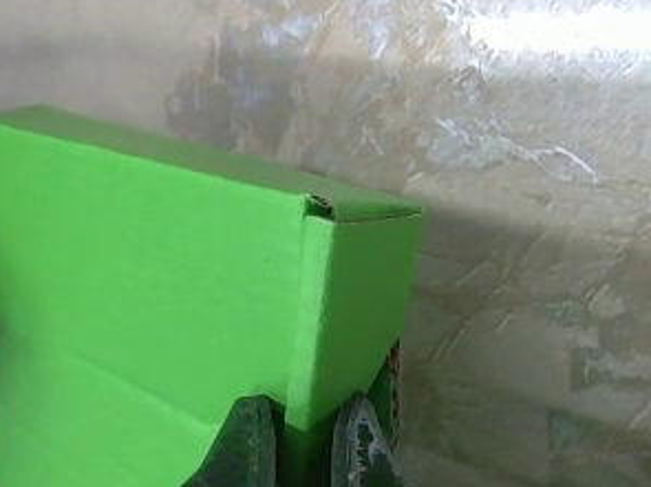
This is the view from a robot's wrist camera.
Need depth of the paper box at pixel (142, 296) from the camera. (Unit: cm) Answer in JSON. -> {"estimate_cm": 16.3}
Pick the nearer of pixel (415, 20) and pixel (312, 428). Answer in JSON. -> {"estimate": "pixel (312, 428)"}
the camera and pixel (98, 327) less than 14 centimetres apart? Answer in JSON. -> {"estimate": false}
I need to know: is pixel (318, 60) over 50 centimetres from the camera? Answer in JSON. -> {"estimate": false}
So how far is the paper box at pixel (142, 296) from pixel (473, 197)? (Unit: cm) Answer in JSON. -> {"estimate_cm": 8.3}
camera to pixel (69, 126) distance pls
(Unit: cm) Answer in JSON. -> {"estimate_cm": 18.9}
